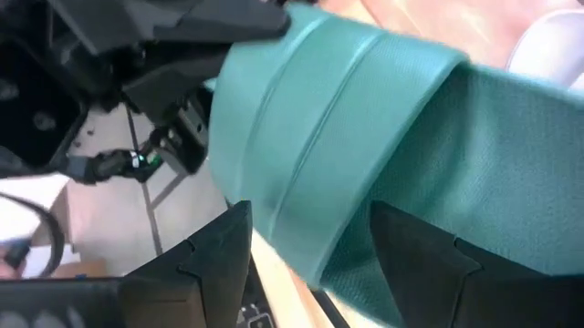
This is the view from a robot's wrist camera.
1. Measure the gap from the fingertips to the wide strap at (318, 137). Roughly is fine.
Approximately 3 cm.
